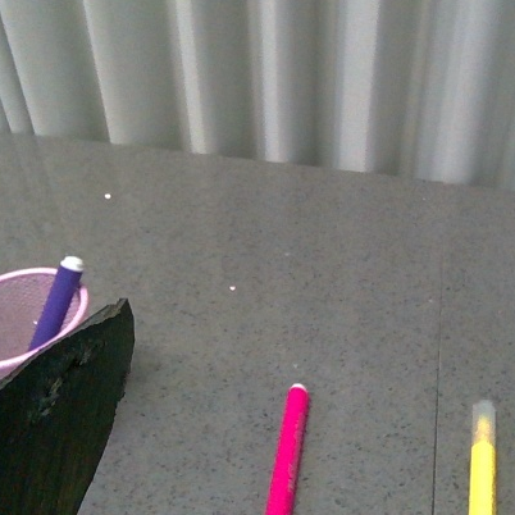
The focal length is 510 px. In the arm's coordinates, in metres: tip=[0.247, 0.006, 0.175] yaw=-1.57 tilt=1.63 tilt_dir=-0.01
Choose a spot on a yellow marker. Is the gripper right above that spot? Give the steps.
Yellow marker: at (482, 469)
Going straight down, the gripper lands: below the picture
Error right in the picture: about 0.101 m
Error up in the picture: about 0.133 m
Picture right, in the arm's axes = (cos(yaw), sin(yaw)) = (cos(-1.57), sin(-1.57)) = (0.001, -1.000)
Picture up, in the arm's axes = (-sin(yaw), cos(yaw)) = (1.000, 0.001)
Move = error right * picture right + error up * picture up = 0.101 * (0.001, -1.000) + 0.133 * (1.000, 0.001) = (0.133, -0.101) m
Target = tip + move = (0.247, 0.006) + (0.133, -0.101) = (0.380, -0.095) m
Length of the move = sqrt(0.133^2 + (-0.101)^2) = 0.167 m
Lined up (within 0.02 m)? 0.167 >= 0.02, so no
